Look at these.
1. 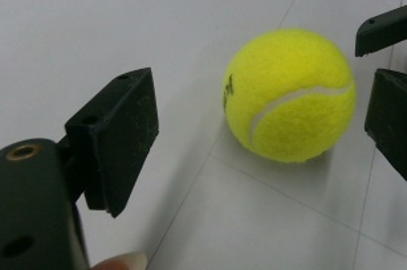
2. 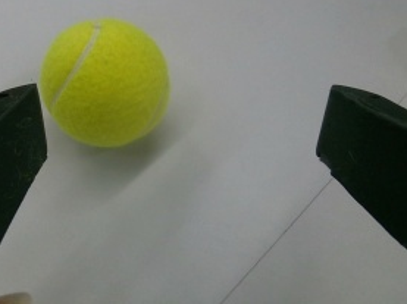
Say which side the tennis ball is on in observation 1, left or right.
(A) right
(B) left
A
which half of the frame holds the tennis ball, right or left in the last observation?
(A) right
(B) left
B
